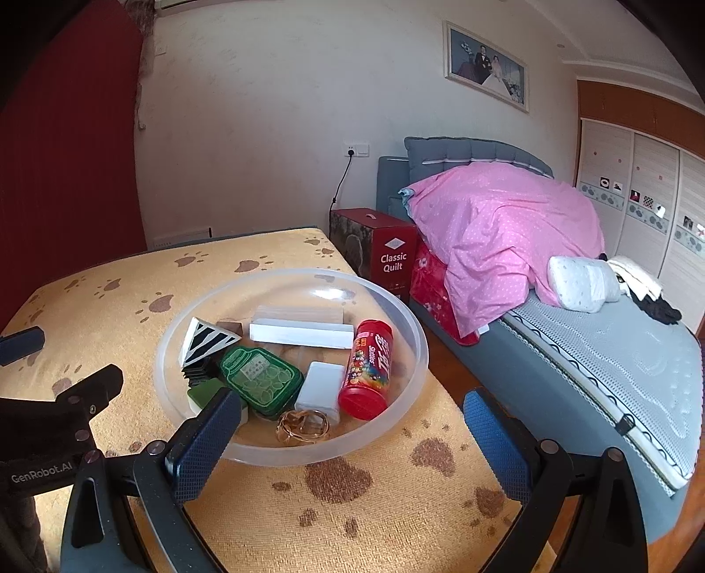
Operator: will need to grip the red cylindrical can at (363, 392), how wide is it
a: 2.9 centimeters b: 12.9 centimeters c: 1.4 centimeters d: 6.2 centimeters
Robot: a
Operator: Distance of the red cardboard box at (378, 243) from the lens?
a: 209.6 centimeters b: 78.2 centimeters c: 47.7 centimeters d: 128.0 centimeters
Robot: d
